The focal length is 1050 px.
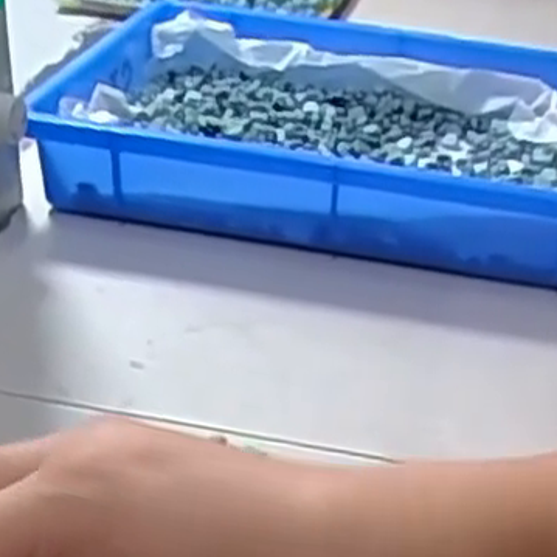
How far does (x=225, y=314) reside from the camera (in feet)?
1.74

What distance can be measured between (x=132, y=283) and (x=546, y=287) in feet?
0.74

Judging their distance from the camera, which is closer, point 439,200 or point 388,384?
point 388,384

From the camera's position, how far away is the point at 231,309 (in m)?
0.53

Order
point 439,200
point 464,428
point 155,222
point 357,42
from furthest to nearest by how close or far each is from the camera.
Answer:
point 357,42, point 155,222, point 439,200, point 464,428

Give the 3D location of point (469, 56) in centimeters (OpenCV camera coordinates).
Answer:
(13.6, -15.8, 73.9)

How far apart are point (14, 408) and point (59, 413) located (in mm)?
20

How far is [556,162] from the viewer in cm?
68.8

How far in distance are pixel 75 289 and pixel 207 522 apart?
1.054 ft

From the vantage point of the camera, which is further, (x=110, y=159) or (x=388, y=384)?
(x=110, y=159)

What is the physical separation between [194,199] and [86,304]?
9.4 cm

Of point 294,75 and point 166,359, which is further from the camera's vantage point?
point 294,75

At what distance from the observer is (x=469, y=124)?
2.412 feet

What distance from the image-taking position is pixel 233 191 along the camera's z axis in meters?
0.58

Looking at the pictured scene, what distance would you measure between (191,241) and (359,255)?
9.6cm

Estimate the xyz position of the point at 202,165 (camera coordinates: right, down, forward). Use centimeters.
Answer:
(-4.0, -6.1, 56.8)

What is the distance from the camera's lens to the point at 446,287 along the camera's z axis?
581mm

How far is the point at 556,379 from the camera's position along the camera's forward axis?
50.2 cm

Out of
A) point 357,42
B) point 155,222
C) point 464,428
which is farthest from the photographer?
point 357,42

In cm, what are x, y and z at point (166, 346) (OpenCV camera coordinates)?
(-5.3, 3.3, 50.6)

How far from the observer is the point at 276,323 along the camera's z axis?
1.719 ft

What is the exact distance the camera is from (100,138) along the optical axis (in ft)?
1.89

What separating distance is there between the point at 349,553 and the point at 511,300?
1.122 feet
